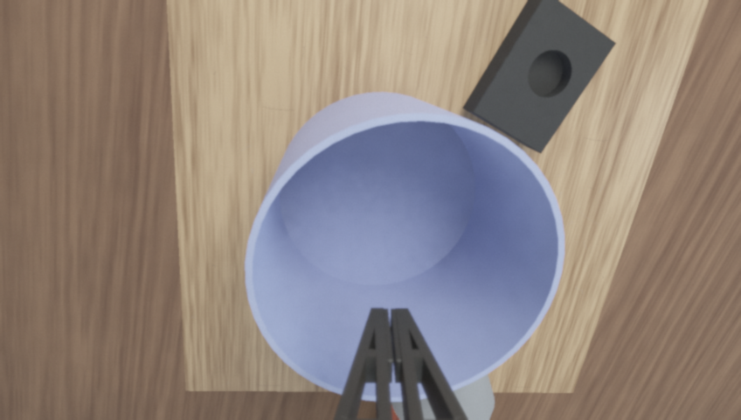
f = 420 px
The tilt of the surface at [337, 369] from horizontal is 89°.
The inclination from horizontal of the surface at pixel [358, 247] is 0°.
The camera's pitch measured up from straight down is 22°.
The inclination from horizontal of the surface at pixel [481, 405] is 41°.
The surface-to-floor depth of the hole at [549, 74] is 1.0 centimeters.
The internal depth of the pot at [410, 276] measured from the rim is 9.8 centimeters.
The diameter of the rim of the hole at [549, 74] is 2.6 centimeters.
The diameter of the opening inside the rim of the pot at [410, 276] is 12.8 centimeters.
